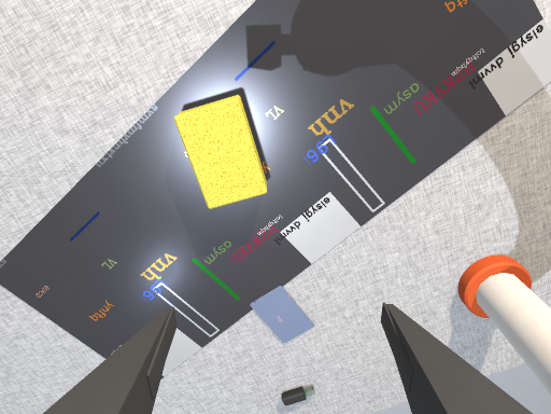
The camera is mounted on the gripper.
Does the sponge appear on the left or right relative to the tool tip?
left
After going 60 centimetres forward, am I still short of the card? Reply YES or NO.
NO
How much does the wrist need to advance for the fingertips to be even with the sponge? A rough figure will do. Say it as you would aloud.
twenty-nine centimetres
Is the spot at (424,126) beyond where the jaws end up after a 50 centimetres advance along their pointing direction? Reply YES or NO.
NO
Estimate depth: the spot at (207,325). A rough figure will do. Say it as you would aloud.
fifty-four centimetres
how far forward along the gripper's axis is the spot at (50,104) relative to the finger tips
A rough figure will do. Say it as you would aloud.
thirty-two centimetres
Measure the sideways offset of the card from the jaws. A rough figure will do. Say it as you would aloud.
right: one centimetre
